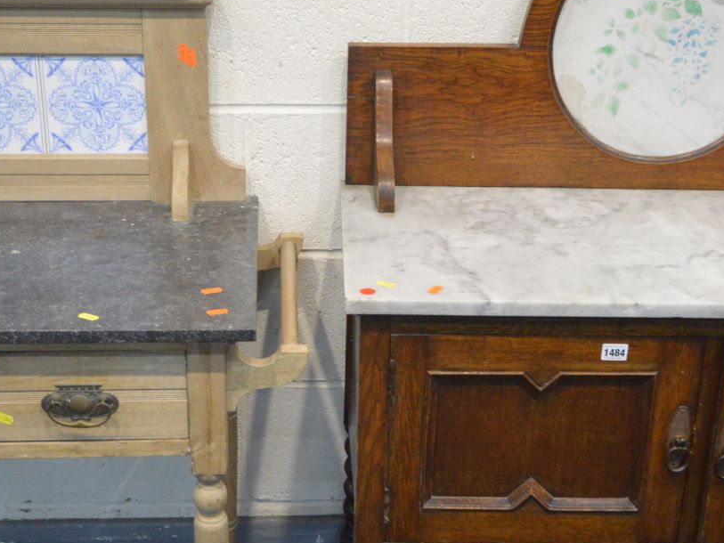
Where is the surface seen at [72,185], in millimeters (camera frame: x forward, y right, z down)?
(2025, -481, -142)

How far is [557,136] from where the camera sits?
2019 mm

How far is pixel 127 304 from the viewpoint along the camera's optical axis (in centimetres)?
162

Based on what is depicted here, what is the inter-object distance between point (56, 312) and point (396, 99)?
68cm

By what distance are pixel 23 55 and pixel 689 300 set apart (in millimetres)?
1106

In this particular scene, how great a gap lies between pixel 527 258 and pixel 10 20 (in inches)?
35.4

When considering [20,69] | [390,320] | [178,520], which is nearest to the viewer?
[390,320]

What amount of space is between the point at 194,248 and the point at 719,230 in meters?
0.80

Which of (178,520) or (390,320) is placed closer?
(390,320)

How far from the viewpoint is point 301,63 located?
2.03 meters

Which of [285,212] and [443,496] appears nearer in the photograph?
[443,496]

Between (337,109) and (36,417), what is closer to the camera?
(36,417)

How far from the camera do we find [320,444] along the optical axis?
2321 millimetres

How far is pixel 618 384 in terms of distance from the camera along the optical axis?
171cm

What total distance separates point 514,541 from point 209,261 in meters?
0.62

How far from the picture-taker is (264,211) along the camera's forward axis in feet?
6.97

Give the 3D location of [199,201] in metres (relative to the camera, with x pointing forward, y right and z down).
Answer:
(2.04, -0.27, -0.12)

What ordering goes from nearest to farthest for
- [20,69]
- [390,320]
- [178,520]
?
1. [390,320]
2. [20,69]
3. [178,520]

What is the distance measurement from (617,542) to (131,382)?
77 centimetres

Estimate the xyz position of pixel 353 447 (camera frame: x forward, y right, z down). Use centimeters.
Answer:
(202, -1, 29)

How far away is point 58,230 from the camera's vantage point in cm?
189

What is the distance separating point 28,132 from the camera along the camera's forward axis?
200 centimetres

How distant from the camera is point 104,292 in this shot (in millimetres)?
1663
